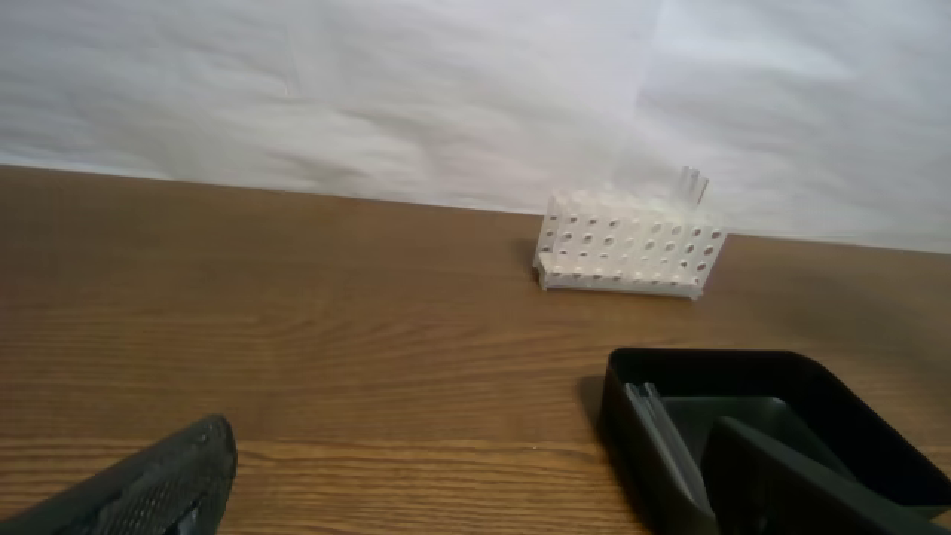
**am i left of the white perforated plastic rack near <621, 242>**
yep

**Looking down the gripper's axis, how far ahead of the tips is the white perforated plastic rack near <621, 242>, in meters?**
Still 0.386 m.

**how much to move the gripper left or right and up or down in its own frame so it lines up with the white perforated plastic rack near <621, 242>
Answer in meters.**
Move the gripper 0.134 m to the right and 0.121 m down.

